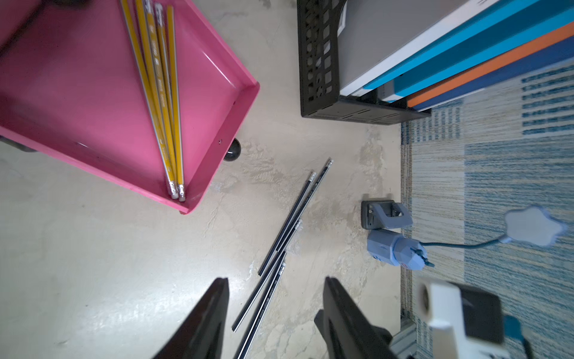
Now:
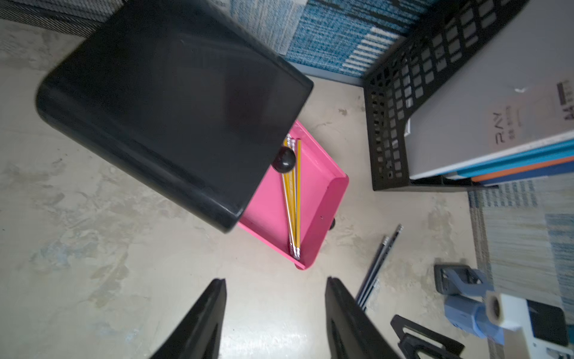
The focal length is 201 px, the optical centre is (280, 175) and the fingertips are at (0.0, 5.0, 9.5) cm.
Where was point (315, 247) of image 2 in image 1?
[205, 182]
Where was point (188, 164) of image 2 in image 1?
out of view
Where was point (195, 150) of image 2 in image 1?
out of view
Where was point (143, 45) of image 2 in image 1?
out of view
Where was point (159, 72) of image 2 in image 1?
out of view
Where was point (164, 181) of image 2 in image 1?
out of view
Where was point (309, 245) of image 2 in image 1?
[200, 181]
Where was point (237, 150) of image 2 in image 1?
out of view
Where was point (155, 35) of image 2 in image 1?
out of view
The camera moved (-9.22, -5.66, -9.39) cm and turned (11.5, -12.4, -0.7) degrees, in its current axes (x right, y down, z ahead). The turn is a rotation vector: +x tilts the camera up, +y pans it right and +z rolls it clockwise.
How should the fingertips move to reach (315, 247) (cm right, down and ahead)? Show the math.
Match in image 1: (205, 182)
Lens distortion: small
With the camera's turn undone = (205, 182) rotated by (-11.5, 12.4, 0.7) degrees = (250, 221)
Disparity in x = 250 - 315 = -65 px
Pixels from centre = 250 - 280 = -30 px
Depth = (focal length × move right - pixels from centre × move ahead) / disparity = (201 × (-9.22) - (-30) × (-9.39)) / (-65) = (-1853.22 - 281.7) / (-65) = -2134.92 / (-65) = 32.8 cm
Right of the camera ≈ 5.8 cm
Down from the camera ≈ 11.0 cm
Offset = (right, down, depth) - fingertips = (5.8, 11.0, 32.8) - (0.0, 5.0, 9.5) = (5.8, 6.0, 23.3) cm
If I closed now, would that point be between the fingertips? no
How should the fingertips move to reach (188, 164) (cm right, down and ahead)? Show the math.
Match in image 1: out of view, so can't triangulate
Depth by eye ≈ 17.3 cm
Right of the camera = (x - centre x) × depth / focal length = (188 - 280) × 17.3 / 201 = -7.9 cm
Down from the camera = (y - centre y) × depth / focal length = (164 - 175) × 17.3 / 201 = -0.9 cm
Offset = (right, down, depth) - fingertips = (-7.9, -0.9, 17.3) - (0.0, 5.0, 9.5) = (-7.9, -5.9, 7.8) cm
If I closed now, would that point be between the fingertips? no
